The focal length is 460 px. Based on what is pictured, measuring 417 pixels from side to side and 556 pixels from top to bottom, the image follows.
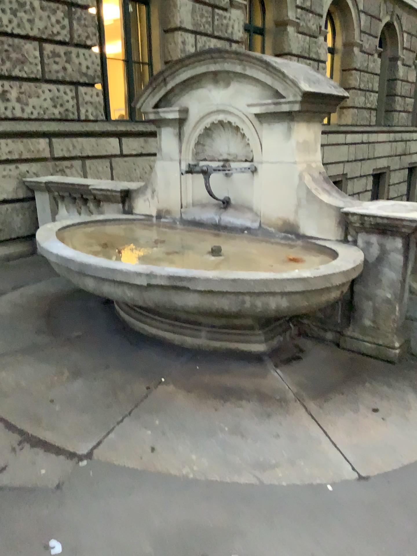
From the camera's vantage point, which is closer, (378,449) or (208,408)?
(378,449)

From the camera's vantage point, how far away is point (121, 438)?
249cm

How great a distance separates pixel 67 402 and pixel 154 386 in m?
0.55

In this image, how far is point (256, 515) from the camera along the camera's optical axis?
199 cm

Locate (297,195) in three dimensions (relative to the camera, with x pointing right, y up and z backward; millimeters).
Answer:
(701, 596, -3580)

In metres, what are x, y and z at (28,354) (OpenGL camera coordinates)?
(-1.37, -0.63, -3.51)

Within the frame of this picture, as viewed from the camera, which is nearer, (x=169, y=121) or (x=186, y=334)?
(x=186, y=334)

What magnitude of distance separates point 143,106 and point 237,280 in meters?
2.33

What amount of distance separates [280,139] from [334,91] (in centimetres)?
55

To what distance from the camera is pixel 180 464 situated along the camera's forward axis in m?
2.29

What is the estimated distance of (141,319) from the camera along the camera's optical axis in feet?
12.0

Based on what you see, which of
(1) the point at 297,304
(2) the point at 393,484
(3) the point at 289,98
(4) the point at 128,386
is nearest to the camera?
(2) the point at 393,484

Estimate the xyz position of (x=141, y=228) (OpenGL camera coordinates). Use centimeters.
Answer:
(-69, 45, -475)

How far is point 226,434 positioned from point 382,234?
1.72 metres

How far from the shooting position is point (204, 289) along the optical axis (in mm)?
2717

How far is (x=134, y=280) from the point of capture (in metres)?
2.85

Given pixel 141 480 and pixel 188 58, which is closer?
pixel 141 480

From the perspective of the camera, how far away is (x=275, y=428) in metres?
2.56

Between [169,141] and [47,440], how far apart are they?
287 cm

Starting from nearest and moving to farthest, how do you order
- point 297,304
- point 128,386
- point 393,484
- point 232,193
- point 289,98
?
point 393,484
point 297,304
point 128,386
point 289,98
point 232,193

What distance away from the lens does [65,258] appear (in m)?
3.26

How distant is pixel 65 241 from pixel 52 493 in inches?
106

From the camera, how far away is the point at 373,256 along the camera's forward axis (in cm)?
322
